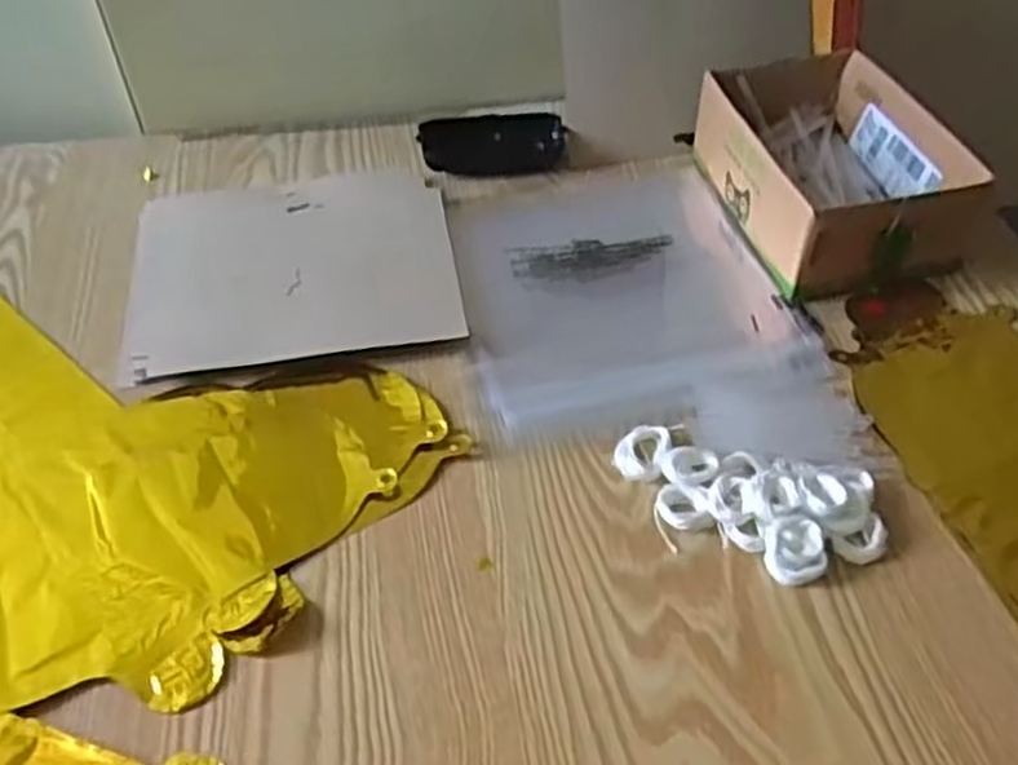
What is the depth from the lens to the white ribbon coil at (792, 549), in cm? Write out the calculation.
Opposite edges: (797, 513), (796, 586)
Actual size parallel to the image plane ≈ 3.5 cm
Size in the image = √((797 − 796)² + (586 − 513)²) = 73 px
Focal length ≈ 940 px
Distance = focal length × actual size ÷ size in the image = 940 × 3.5 ÷ 73 = 45.1 cm
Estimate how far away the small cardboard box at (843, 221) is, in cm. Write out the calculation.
Opposite edges: (702, 173), (992, 173)
Actual size parallel to the image plane ≈ 20.7 cm
Size in the image = 992 − 702 = 290 px
Distance = focal length × actual size ÷ size in the image = 940 × 20.7 ÷ 290 = 67.1 cm
